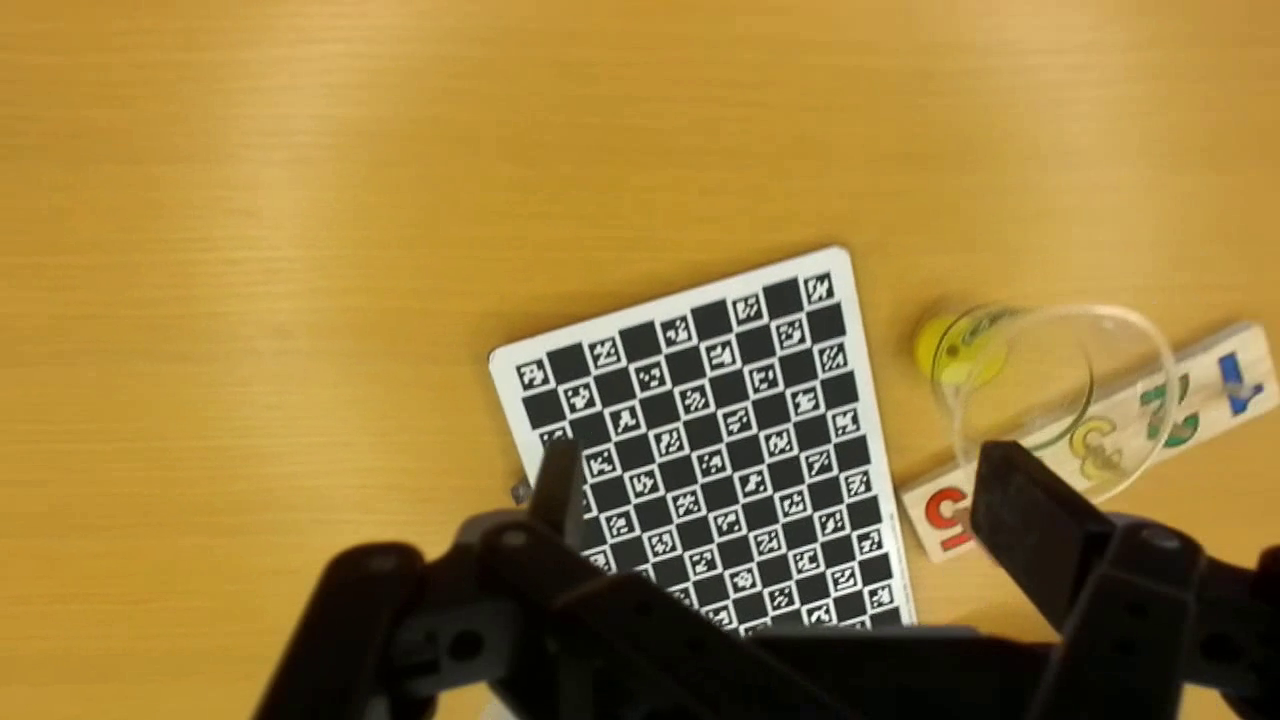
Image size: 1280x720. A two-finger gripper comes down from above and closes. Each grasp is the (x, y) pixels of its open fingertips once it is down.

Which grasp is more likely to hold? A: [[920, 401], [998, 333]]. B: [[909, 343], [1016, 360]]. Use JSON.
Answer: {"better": "B", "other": "slips"}

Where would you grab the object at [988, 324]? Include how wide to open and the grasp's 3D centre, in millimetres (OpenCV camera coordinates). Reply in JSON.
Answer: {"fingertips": [[912, 377], [986, 391]], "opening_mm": 40, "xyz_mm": [158, 10, 378]}

